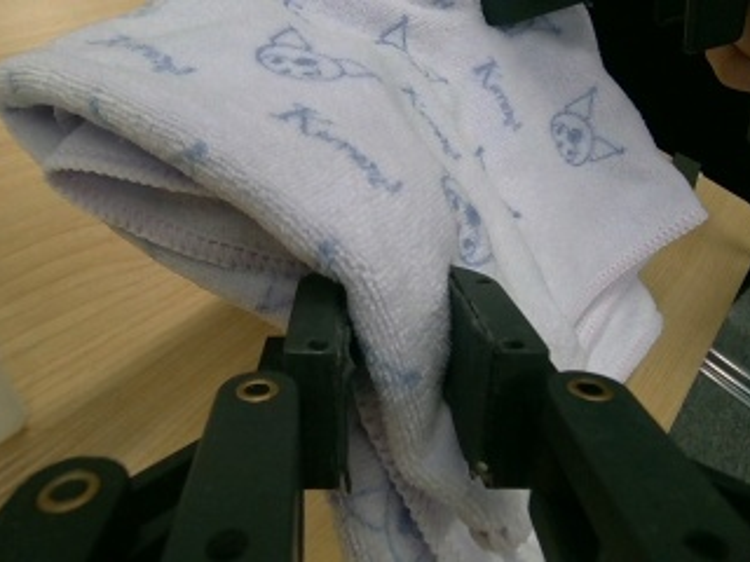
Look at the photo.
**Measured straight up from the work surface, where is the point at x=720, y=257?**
Approximately 0 millimeters.

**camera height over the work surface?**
Approximately 196 millimeters.

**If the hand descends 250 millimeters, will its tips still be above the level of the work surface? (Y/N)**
N.

